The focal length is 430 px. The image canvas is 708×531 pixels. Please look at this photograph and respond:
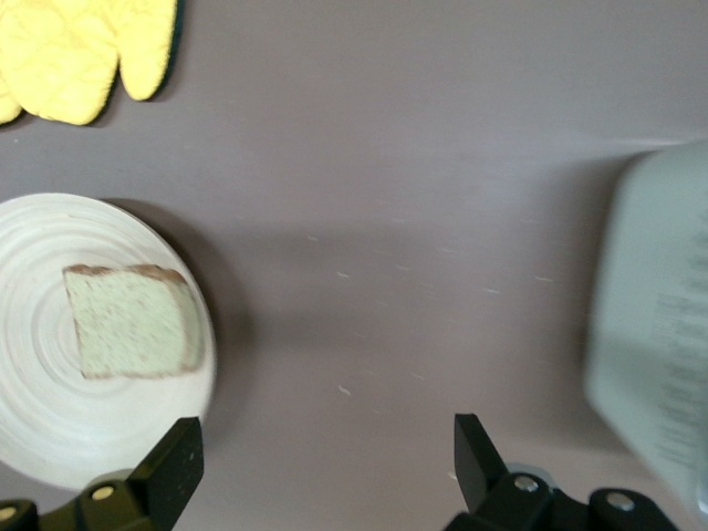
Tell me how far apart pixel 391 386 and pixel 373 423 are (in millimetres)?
43

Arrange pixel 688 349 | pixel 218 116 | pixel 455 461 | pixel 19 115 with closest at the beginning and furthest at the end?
pixel 455 461, pixel 688 349, pixel 218 116, pixel 19 115

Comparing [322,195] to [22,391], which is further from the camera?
[22,391]

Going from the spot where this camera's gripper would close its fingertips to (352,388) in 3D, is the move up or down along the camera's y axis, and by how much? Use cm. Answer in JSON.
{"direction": "down", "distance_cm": 6.1}

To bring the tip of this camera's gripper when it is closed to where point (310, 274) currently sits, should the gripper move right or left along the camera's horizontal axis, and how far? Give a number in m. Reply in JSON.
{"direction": "left", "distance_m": 0.034}

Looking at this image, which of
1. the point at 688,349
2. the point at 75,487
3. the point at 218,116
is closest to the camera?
the point at 688,349

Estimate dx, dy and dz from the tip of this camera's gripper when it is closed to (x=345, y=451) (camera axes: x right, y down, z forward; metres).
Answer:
(0.000, 0.129, 0.272)

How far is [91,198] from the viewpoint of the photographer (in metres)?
0.392

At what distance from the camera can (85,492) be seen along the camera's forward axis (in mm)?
104

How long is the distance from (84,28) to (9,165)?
16.4 cm

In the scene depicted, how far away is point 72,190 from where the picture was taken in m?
0.435

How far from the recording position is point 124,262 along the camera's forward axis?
0.418 metres

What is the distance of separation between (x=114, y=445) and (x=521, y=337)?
0.433 m

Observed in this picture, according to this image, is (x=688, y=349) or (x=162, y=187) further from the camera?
(x=162, y=187)

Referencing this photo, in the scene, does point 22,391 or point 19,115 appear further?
point 22,391

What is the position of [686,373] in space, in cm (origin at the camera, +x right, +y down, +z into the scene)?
(19.3, 6.2, 24.8)

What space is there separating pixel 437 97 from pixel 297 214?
0.165 metres

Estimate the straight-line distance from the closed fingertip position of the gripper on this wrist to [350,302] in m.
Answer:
0.251

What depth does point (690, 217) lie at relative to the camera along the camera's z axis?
26.0cm

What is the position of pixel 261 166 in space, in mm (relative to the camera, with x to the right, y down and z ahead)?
(-90, -96, 406)

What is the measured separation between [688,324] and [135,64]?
48.5 centimetres

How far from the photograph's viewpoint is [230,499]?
1.510 ft

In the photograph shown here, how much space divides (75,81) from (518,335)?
1.587 ft

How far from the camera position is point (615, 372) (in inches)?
13.31

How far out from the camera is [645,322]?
0.986 ft

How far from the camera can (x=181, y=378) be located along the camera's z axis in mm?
426

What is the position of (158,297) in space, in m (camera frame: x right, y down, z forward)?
(-0.184, 0.028, 0.397)
